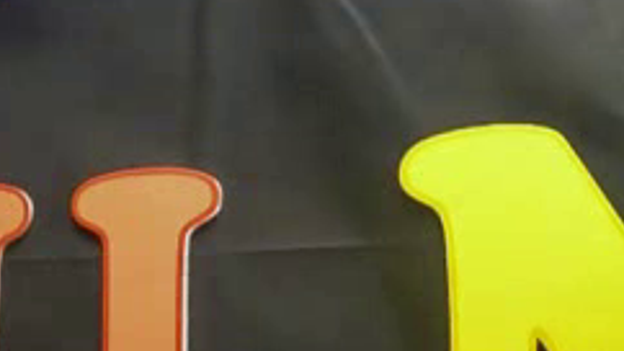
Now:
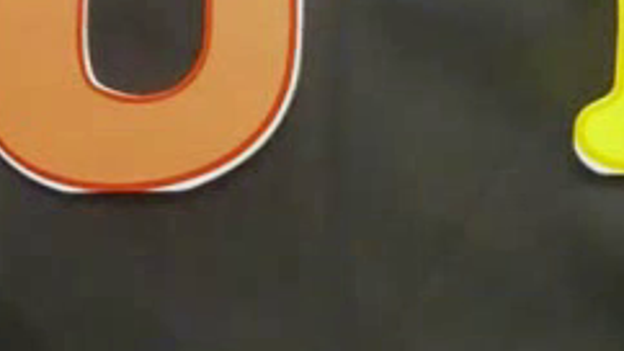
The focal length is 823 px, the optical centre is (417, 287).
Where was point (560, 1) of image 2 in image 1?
[405, 350]
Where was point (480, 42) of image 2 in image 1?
out of view
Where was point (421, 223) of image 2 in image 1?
out of view
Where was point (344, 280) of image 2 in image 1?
out of view
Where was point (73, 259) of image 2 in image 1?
out of view
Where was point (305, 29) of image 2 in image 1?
out of view
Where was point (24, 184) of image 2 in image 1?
out of view
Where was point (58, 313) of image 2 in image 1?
out of view
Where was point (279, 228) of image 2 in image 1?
out of view
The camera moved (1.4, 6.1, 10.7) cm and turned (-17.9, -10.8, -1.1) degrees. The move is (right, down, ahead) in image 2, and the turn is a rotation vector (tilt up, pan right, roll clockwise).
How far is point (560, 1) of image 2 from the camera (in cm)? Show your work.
Match in image 1: (405, 350)
Lens distortion: too large to triangulate
Estimated depth ≈ 42.4 cm
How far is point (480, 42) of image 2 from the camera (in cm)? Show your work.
Match in image 1: out of view, so can't triangulate
Estimated depth ≈ 43.8 cm
